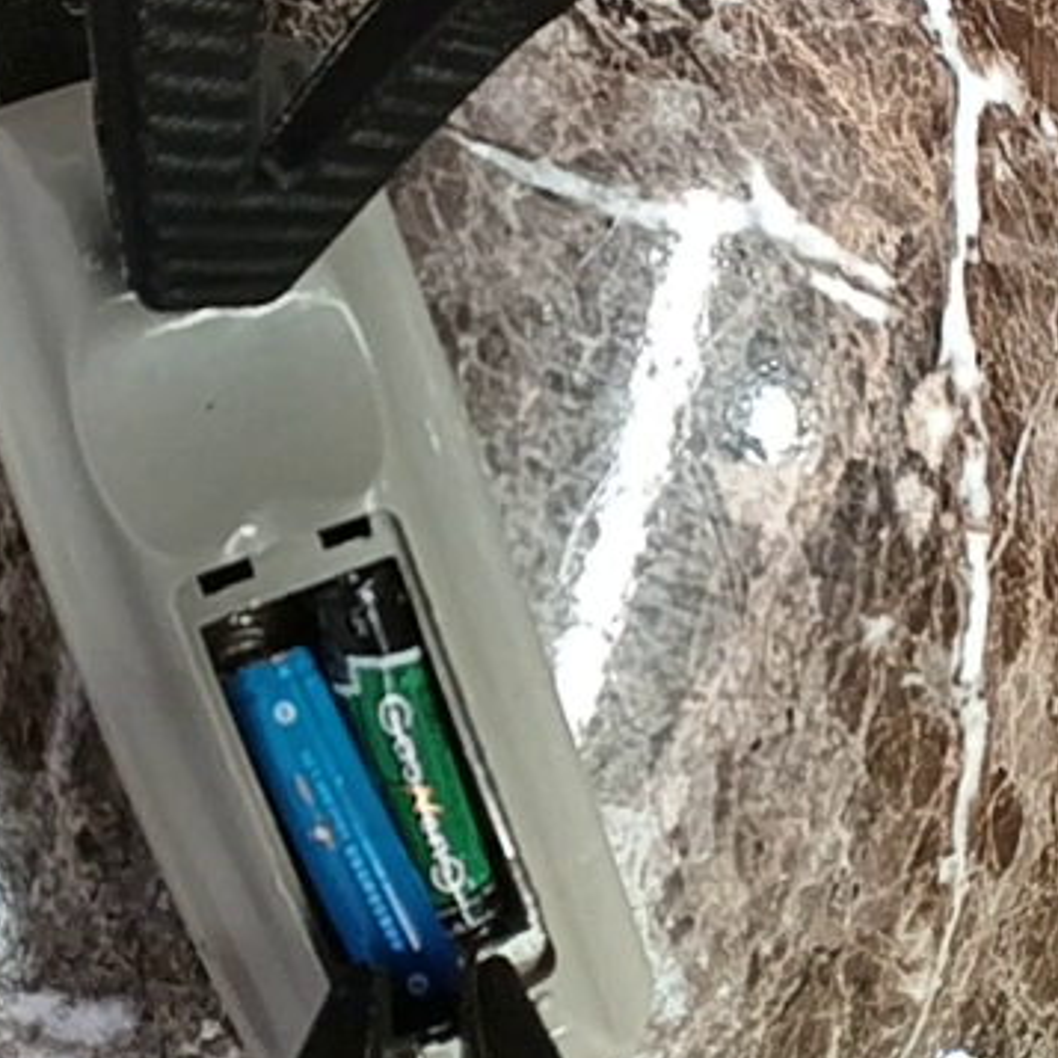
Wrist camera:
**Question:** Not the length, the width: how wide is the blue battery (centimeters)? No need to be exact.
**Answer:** 1 cm.

